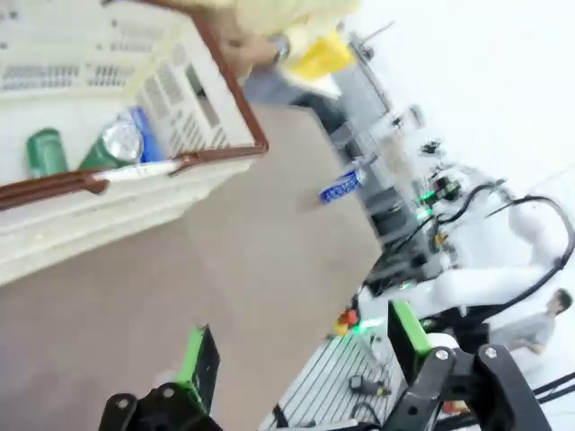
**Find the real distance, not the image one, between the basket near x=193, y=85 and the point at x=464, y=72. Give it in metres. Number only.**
4.459

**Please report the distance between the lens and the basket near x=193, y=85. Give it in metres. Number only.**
0.418

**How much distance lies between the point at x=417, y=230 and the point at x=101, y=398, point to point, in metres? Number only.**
2.805

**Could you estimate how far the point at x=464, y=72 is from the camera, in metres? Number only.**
3.590

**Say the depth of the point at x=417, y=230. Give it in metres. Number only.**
2.757

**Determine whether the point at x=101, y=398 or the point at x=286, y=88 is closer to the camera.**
point at x=101, y=398

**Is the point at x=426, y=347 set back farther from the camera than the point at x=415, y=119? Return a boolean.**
False

